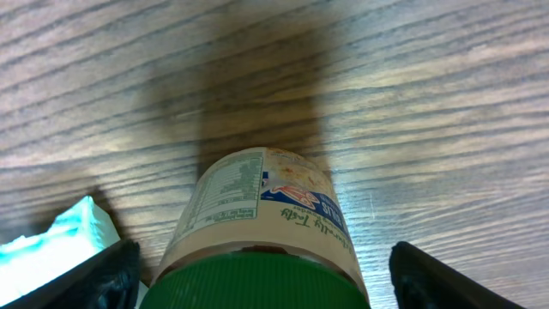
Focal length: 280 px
Query: Point [463, 118] or point [419, 239], farther from camera?
Result: I'd go with point [419, 239].
Query: From this vantage point, how far off is point [161, 55]?
Result: Estimated at 10.6 centimetres.
Query: Give me the range from the camera to point [237, 101].
Result: I'd estimate 11.4 centimetres.
Query: Can you tell if point [499, 262] is closer to the camera than point [283, 132]? (Y/N)
Result: N
Query: Using depth, how far is point [161, 55] from point [237, 101]?
Result: Somewhere around 3.3 centimetres.
